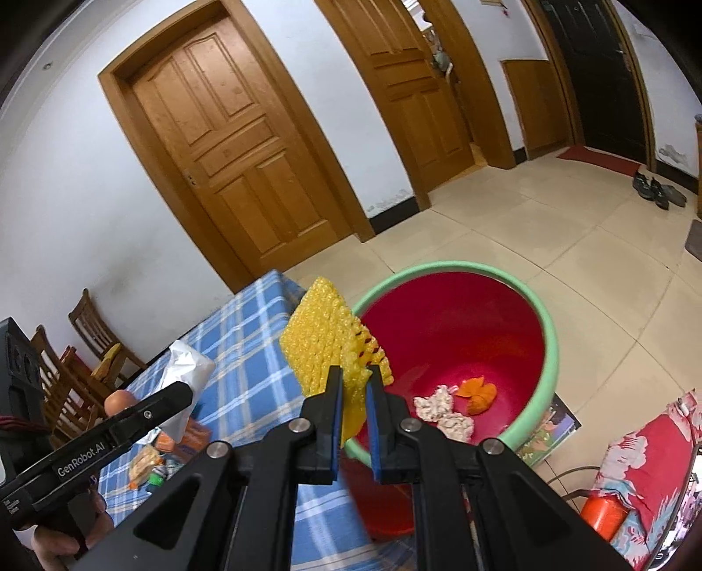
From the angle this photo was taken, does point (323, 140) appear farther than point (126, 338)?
No

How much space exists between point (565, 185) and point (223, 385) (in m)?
2.004

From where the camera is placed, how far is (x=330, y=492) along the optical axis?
163 millimetres

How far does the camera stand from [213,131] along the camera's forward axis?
1258 millimetres

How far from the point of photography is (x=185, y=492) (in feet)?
0.151

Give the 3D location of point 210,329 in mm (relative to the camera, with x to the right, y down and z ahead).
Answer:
(-261, 44, 448)

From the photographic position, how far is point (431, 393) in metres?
0.439

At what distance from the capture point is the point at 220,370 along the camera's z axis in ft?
1.115

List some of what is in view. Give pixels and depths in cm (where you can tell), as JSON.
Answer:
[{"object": "yellow foam net", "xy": [331, 349]}, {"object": "orange peel", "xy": [478, 393], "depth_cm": 40.2}, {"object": "red patterned cushion", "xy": [654, 461]}]

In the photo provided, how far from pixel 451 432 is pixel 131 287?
76.54 inches

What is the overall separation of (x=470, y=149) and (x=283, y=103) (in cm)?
156.8

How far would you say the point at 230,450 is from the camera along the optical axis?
6.2 centimetres

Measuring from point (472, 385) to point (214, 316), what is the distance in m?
0.499

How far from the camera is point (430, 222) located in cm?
153.7

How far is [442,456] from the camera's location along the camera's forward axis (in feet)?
0.201

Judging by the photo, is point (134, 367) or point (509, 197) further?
point (134, 367)

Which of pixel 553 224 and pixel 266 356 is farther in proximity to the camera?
pixel 553 224

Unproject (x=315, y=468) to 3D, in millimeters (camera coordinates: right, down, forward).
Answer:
(-10, 45, 64)
